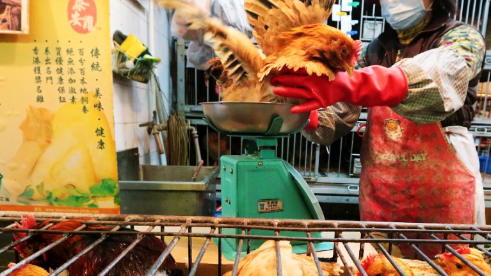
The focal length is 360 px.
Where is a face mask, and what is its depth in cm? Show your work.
Pixel: (404, 9)
Opposite edges: (383, 16), (423, 4)
Span in the image = √((423 − 383)² + (16 − 4)²) = 42 px
Physical span ≈ 11.5 cm
Distance from the camera = focal length × physical span ÷ span in the image = 360 × 11.5 ÷ 42 = 98.6 cm
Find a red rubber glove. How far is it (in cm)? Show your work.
Pixel: (344, 88)
Opposite edges: (274, 92), (407, 84)
Span in the image = √((407 − 274)² + (92 − 84)²) = 133 px
Physical span ≈ 27.7 cm
Distance from the camera = focal length × physical span ÷ span in the image = 360 × 27.7 ÷ 133 = 75.0 cm
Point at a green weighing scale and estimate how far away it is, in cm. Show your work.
Pixel: (262, 171)
Opposite edges: (242, 102), (293, 251)
Span in the image = √((293 − 242)² + (251 − 102)²) = 157 px
Physical span ≈ 36.3 cm
Distance from the camera = focal length × physical span ÷ span in the image = 360 × 36.3 ÷ 157 = 83.2 cm
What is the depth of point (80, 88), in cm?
99.7
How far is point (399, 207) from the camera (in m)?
1.005
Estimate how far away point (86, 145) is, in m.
1.021
